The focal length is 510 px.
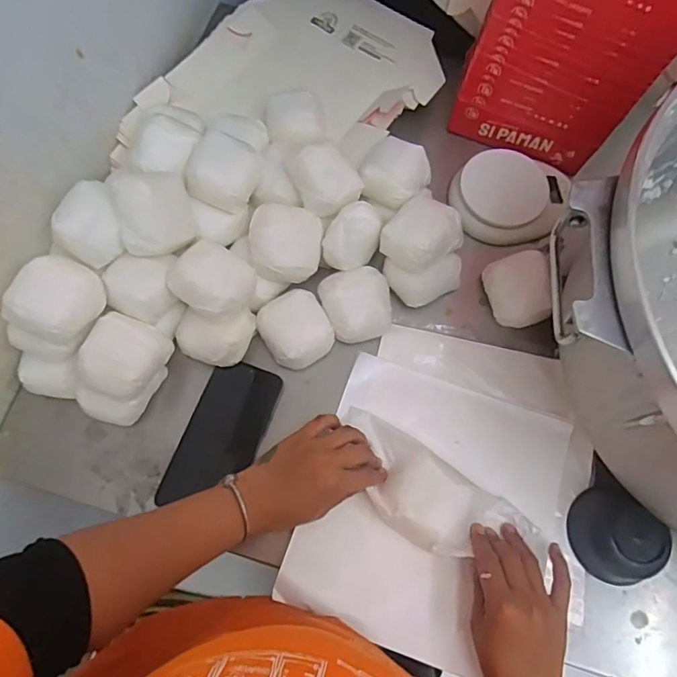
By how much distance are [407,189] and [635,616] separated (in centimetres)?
50.3

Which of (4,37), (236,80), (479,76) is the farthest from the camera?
(236,80)

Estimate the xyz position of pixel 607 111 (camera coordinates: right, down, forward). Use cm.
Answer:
(29.9, -25.2, 56.2)

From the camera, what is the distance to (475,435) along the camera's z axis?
1.841ft

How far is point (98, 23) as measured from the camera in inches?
20.23

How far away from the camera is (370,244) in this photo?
566 mm

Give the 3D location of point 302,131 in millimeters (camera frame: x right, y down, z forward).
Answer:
(-42, -243, 593)

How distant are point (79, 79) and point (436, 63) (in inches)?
16.91

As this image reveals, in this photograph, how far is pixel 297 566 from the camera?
48.7 centimetres

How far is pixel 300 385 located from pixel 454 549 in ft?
0.764

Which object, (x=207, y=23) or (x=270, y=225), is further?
(x=207, y=23)

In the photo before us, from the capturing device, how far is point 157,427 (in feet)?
1.812

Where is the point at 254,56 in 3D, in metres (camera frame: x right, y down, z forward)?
(-0.112, -0.375, 0.672)

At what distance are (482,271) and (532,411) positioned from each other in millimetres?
174

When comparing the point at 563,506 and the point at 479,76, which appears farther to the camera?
the point at 479,76

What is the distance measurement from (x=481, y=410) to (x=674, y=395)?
0.849ft

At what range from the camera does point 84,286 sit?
506 mm

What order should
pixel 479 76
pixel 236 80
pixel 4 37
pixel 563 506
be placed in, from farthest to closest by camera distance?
pixel 236 80
pixel 479 76
pixel 563 506
pixel 4 37

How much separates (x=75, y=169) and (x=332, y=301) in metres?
0.319

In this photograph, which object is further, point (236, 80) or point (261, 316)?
point (236, 80)

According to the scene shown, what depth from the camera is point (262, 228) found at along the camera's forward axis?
1.799 ft

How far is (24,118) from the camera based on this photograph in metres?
0.474

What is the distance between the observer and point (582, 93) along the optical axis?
1.817ft
